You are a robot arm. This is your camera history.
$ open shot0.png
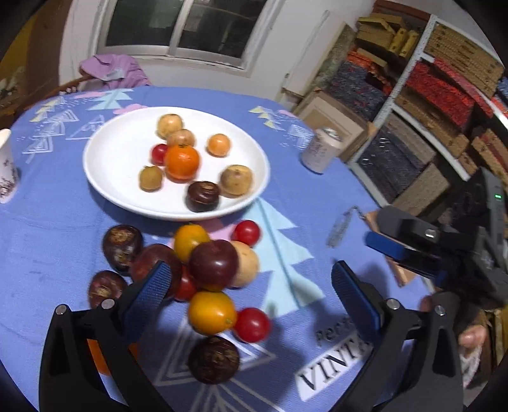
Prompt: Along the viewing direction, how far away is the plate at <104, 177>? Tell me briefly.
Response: Roughly 177 millimeters from the viewpoint.

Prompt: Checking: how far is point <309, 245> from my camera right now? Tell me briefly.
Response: Point <309, 245> sits about 250 millimeters away.

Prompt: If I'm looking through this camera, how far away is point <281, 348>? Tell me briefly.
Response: I'd say 147 millimeters.

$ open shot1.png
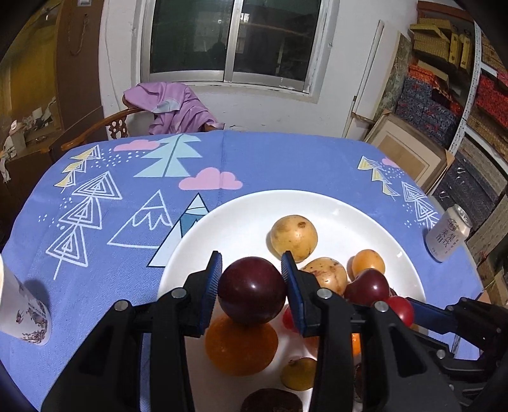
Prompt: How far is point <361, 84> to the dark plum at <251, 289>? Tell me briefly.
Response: Roughly 1490 millimeters.

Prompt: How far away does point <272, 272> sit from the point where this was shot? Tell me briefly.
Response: That's 99 millimeters.

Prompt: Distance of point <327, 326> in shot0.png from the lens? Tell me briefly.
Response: Roughly 176 millimeters.

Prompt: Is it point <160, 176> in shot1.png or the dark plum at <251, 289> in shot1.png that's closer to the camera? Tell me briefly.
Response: The dark plum at <251, 289> in shot1.png is closer to the camera.

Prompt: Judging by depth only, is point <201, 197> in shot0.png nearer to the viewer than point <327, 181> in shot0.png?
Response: Yep

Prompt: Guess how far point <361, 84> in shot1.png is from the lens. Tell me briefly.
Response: Somewhere near 991 millimeters.

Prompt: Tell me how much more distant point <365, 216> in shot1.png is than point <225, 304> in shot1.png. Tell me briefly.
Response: The gap is 115 millimeters.

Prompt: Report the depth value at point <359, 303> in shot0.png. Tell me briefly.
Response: The camera is 72 millimeters from point <359, 303> in shot0.png.

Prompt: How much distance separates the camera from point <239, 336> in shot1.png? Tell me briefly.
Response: Somewhere near 96 millimeters.

